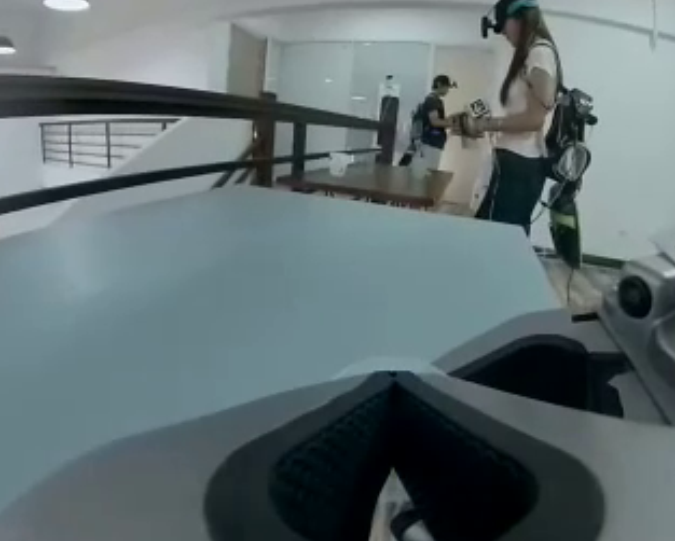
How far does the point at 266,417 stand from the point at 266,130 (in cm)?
358.6

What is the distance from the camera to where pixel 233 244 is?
0.515 meters

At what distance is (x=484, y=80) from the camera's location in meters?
3.448

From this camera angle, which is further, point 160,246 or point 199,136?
point 199,136

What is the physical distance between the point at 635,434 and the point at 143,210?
77.8 centimetres

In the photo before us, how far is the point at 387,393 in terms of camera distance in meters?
0.105

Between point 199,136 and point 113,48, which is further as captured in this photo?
point 113,48

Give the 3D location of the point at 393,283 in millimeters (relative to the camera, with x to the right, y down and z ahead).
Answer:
(73, 18, 424)

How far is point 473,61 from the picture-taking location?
11.114 feet

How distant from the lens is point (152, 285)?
376 millimetres

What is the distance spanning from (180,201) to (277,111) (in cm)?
63.9

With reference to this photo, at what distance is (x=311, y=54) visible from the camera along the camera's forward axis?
394.8 cm

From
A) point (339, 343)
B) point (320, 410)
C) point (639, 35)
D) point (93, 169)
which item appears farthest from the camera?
point (93, 169)

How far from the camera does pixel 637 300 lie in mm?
100

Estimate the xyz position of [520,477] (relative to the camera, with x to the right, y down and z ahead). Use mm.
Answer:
(34, 42, 54)

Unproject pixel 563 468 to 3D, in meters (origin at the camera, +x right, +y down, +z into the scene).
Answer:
(0.040, 0.039, 0.049)

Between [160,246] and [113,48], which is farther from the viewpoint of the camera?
[113,48]

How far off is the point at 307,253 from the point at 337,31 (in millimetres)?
4405

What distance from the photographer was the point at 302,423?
8.0cm

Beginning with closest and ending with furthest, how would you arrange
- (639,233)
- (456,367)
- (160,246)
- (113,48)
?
(456,367) < (160,246) < (639,233) < (113,48)

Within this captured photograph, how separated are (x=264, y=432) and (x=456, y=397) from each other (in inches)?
2.05

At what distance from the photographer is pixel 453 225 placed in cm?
69.1

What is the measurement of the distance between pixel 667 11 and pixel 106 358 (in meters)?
3.672
